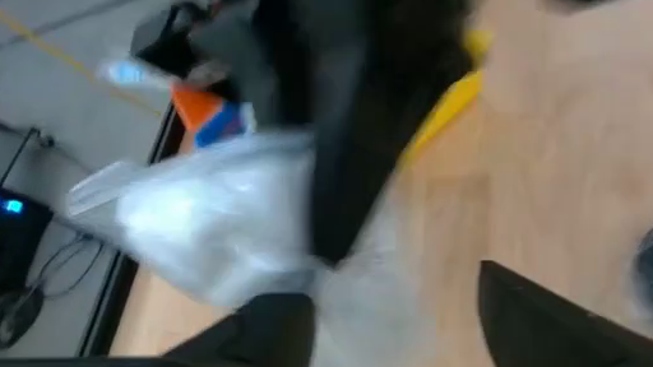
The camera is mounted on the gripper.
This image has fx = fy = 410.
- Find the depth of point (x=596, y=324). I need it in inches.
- 2.6 inches.
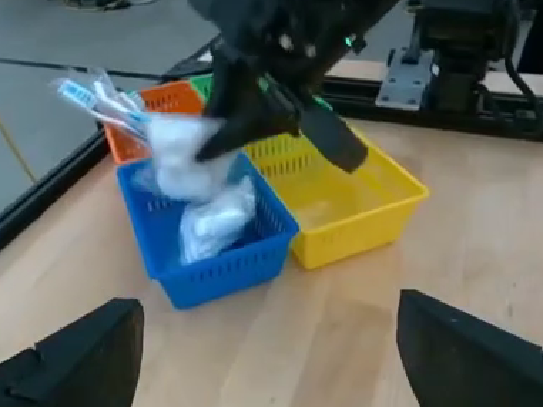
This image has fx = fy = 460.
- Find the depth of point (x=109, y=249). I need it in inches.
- 16.1 inches.
